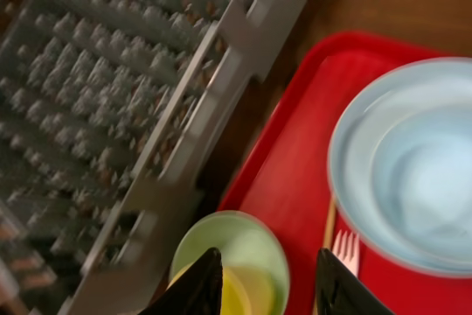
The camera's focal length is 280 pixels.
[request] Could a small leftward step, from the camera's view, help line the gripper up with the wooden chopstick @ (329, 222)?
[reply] no
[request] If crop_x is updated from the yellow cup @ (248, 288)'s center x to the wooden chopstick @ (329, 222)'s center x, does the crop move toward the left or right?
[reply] right
